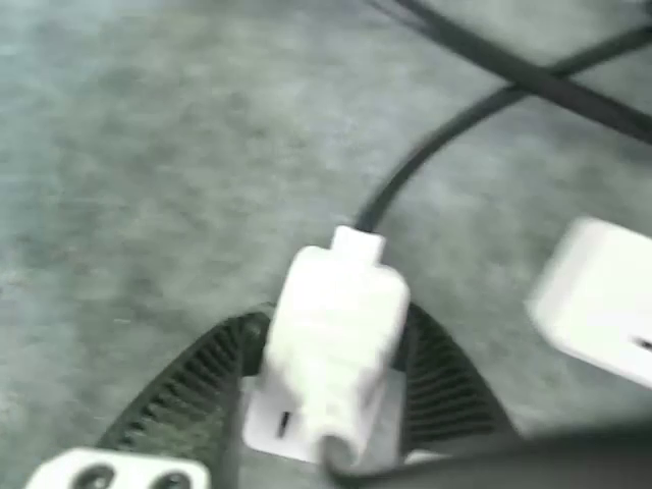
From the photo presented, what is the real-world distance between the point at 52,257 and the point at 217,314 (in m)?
0.050

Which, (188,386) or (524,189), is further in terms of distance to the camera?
(524,189)

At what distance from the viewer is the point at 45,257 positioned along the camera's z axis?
0.435 ft

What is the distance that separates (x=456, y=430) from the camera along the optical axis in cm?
8.5

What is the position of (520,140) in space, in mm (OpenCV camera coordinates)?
(45, -26, 112)

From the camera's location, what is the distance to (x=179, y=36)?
116 mm

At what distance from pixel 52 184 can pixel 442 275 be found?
110mm

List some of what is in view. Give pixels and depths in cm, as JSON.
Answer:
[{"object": "white plug", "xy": [341, 294], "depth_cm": 10.3}]

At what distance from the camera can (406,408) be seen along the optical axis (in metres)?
0.091

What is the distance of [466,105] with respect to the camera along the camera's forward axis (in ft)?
0.367

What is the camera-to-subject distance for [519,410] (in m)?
0.128

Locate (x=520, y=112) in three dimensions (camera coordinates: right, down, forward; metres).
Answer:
(0.044, -0.032, 0.111)

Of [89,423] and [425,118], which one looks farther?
[89,423]

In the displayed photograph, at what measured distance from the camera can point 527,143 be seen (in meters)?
0.112

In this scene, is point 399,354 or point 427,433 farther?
point 399,354

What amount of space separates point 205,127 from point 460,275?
0.077 m

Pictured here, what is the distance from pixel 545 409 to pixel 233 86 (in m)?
0.120

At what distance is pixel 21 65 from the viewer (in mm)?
122
